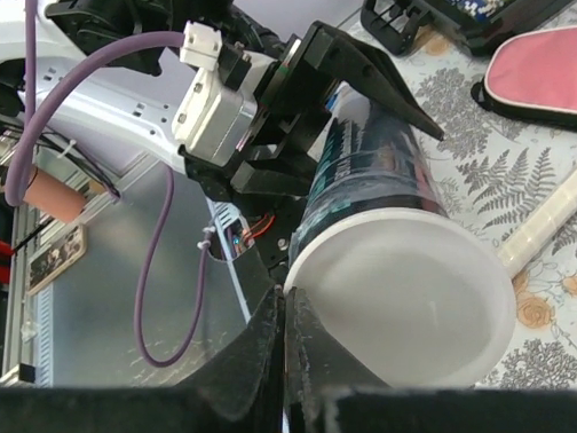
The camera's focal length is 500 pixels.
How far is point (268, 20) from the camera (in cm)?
80.2
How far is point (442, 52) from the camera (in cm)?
61.4
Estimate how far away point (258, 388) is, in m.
0.074
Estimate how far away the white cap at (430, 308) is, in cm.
14.3
